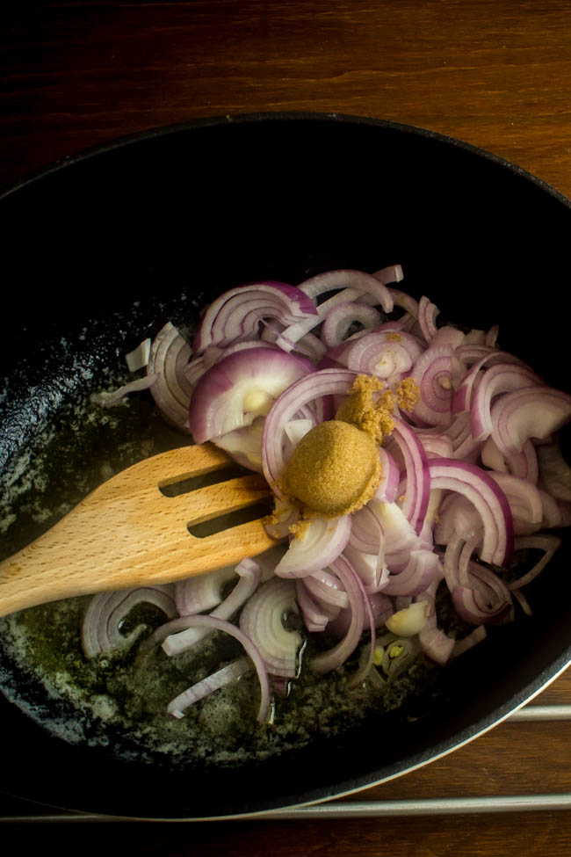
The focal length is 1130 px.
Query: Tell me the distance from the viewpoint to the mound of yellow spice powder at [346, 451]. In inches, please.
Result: 17.6 in
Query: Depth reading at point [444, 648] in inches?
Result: 18.2 in
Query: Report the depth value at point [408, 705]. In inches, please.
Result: 18.4 in
